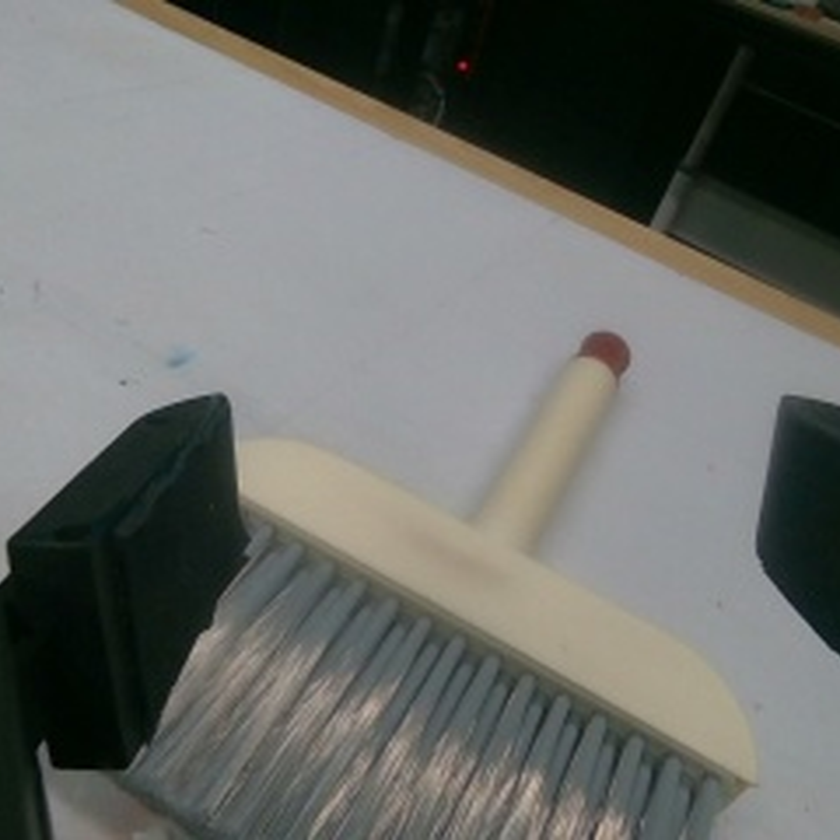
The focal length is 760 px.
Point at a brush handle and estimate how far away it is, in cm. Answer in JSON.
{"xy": [516, 512], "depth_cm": 24.6}
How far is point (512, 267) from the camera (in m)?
0.395
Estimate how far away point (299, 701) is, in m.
0.178
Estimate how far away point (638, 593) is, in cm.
24.9
